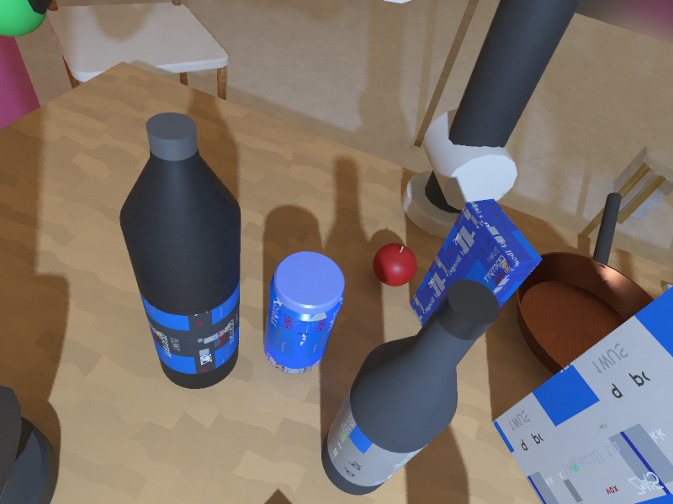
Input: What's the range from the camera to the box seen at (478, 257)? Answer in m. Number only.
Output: 0.452
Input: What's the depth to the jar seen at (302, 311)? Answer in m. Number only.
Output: 0.403
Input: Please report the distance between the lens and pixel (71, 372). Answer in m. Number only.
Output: 0.460
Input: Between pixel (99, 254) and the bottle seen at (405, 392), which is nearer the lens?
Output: bottle seen at (405, 392)
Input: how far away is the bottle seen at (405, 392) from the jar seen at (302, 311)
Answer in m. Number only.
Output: 0.149
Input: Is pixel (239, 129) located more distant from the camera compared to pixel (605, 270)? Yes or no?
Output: yes
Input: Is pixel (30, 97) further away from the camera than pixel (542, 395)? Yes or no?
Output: yes
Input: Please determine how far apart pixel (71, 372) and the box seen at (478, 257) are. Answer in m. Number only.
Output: 0.456
